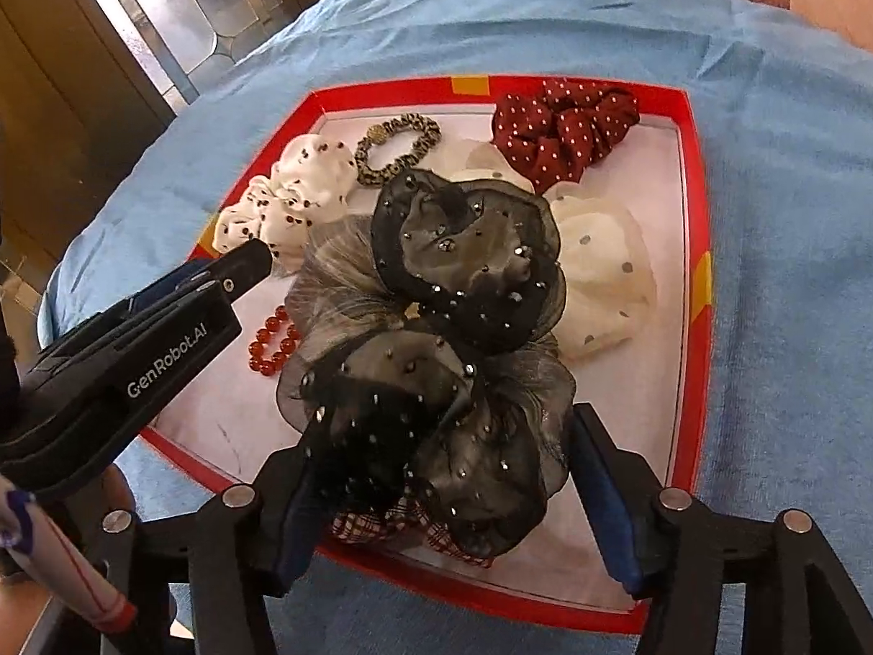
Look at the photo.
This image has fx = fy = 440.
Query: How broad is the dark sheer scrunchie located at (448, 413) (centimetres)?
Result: 7.0 centimeters
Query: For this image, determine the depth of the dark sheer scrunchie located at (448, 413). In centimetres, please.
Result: 9.2 centimeters
